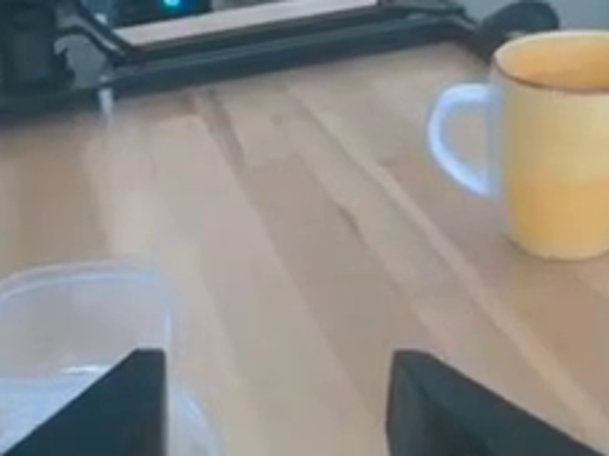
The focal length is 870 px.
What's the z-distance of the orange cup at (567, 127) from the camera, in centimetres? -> Around 44.3 centimetres
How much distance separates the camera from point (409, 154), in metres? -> Around 0.627 metres
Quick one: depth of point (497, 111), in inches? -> Around 18.4 inches
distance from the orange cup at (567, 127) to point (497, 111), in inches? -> Around 1.5 inches
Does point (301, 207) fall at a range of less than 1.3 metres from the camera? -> Yes
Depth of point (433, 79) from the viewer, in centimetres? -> Around 74.8 centimetres
